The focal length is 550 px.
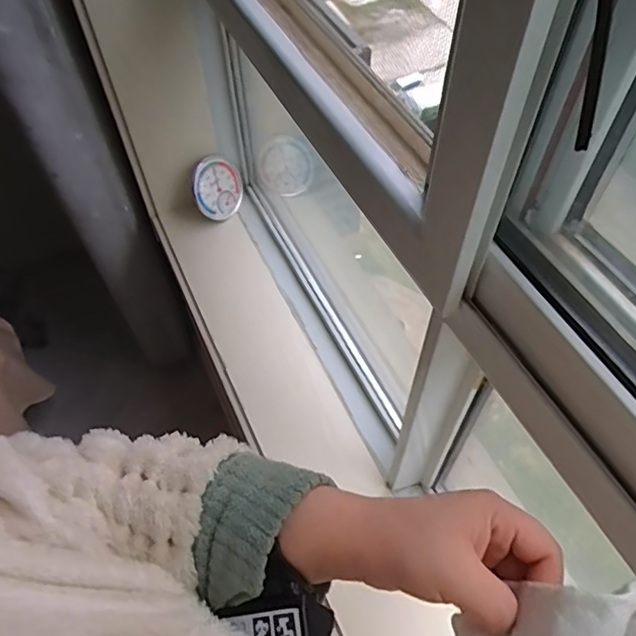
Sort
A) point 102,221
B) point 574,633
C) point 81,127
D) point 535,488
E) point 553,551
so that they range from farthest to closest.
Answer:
1. point 102,221
2. point 81,127
3. point 535,488
4. point 553,551
5. point 574,633

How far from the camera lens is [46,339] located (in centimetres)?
175.4

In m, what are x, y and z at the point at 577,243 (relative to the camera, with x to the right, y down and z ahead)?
(0.180, -0.052, 0.382)

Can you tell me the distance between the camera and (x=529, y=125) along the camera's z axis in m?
0.288

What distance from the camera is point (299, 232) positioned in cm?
120.6

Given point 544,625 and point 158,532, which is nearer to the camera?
point 544,625

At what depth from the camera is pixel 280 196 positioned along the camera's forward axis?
47.78 inches

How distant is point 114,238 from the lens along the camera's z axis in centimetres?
118.8

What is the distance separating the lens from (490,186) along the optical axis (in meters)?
0.315

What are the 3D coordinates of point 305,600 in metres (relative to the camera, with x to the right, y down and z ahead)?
(-0.007, 0.161, 0.314)

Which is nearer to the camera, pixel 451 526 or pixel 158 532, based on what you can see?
pixel 451 526

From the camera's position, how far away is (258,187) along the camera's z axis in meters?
1.193

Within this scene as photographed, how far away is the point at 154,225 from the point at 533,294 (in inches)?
39.56

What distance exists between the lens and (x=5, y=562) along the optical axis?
0.831ft

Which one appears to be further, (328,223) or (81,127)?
(328,223)

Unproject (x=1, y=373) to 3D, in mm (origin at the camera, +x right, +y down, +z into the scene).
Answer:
(-769, 134, 1334)

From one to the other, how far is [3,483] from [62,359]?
169.0cm

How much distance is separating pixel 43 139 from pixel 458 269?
91.1 centimetres

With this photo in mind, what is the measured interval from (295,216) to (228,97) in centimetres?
27.9

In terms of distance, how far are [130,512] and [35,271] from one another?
1415mm

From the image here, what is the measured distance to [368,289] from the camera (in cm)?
109.4

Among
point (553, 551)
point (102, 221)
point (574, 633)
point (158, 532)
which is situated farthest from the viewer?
point (102, 221)

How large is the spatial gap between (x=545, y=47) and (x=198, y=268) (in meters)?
1.173
